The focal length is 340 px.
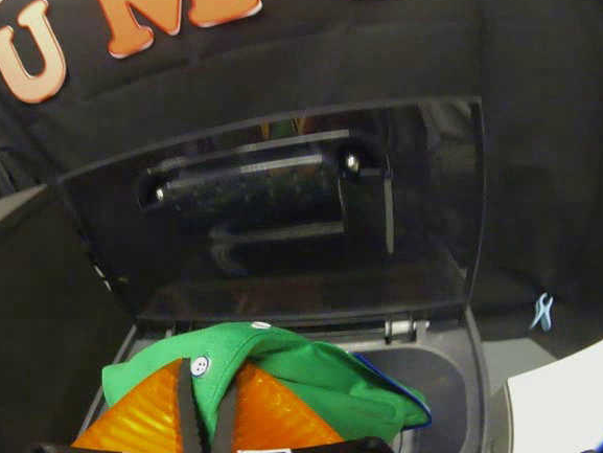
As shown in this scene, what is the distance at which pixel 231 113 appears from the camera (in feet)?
2.306

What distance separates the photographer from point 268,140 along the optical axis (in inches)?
9.86

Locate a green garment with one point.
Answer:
(307, 372)

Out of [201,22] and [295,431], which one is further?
[201,22]

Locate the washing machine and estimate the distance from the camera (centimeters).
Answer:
(454, 399), 25.7 centimeters

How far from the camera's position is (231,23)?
0.572m

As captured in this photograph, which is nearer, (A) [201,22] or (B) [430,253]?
(B) [430,253]

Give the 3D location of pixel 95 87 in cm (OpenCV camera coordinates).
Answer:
(-49.8, -41.8, 68.8)

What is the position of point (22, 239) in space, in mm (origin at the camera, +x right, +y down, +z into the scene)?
(-277, 16, 261)

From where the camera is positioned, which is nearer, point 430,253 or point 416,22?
point 430,253

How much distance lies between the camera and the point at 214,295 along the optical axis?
0.328 m

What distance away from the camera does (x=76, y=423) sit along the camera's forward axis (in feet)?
0.892

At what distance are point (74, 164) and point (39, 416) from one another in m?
0.893

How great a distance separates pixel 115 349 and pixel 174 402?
0.341 metres

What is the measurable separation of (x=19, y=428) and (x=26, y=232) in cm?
25.2

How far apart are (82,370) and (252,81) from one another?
66.5cm

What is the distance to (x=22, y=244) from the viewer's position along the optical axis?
26.1 cm

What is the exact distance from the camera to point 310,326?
0.330m

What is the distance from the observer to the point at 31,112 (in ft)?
2.481
